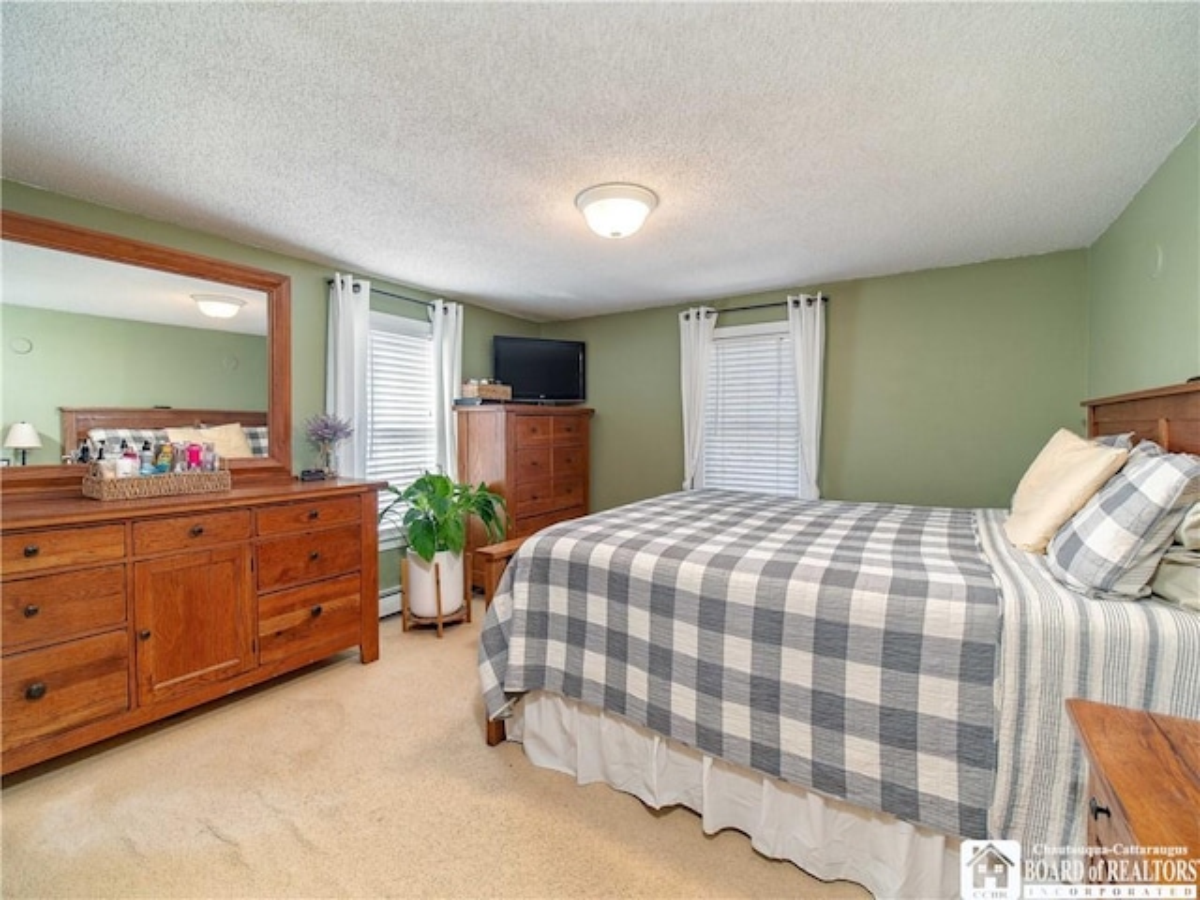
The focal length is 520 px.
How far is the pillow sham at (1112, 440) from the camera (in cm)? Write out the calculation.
Endpoints: (1091, 437), (1133, 435)
Real span ≈ 15.9 cm
Apparent span = √((1133 − 1091)² + (437 − 435)²) = 42 px
Distance from the camera = focal length × real span ÷ apparent span = 520 × 15.9 ÷ 42 = 196.9 cm
